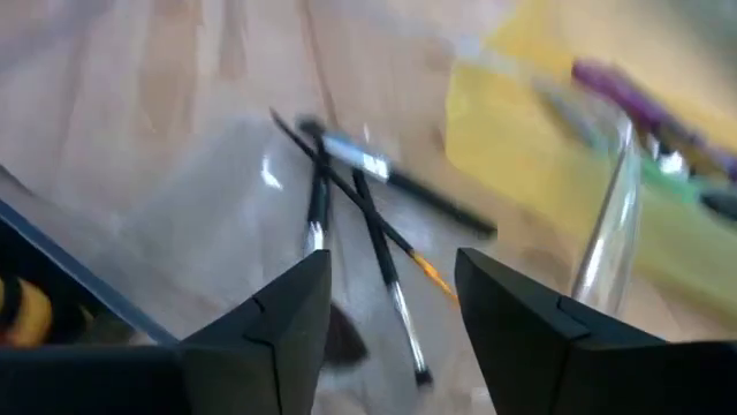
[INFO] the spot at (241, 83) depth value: 29 cm
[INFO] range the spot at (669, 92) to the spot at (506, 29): 16 cm
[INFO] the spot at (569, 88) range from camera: 29 cm
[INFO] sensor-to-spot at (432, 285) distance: 21 cm
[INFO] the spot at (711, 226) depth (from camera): 16 cm
